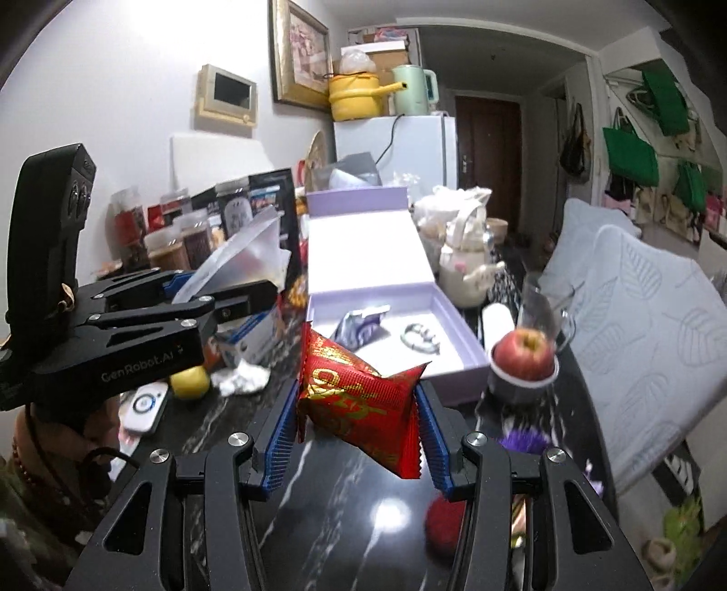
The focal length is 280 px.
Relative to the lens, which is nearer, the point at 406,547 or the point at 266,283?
the point at 266,283

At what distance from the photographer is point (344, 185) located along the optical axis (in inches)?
26.68

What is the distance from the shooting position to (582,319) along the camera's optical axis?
45.1 cm

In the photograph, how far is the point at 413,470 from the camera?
0.102 metres

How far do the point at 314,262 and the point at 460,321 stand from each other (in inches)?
11.25

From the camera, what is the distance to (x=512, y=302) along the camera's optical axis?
51.9 cm

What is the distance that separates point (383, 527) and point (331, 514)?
0.050 metres

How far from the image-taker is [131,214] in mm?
341

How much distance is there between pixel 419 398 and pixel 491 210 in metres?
4.052

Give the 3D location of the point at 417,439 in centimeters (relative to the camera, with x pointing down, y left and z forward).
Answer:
(5.2, -2.4, 10.3)

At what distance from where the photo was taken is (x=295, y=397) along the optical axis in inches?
4.02

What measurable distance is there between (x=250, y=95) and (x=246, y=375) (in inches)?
29.47

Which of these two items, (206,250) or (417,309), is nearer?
(206,250)

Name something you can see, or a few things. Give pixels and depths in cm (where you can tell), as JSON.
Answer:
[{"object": "zip bag", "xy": [245, 255], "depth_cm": 14.2}, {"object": "open lilac gift box", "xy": [459, 336], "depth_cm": 38.5}, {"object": "empty glass mug", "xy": [545, 299]}, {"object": "apple", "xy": [522, 353], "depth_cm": 27.3}, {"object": "small purple-and-silver pouch", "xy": [363, 323], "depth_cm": 42.6}, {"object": "table", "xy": [326, 508], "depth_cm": 21.9}]

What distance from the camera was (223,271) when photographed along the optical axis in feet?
0.448

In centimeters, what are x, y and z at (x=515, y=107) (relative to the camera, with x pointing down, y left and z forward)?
(-270.1, -210.2, 255.0)

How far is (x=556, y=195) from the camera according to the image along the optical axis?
227.4 cm

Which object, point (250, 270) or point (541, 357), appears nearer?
point (250, 270)
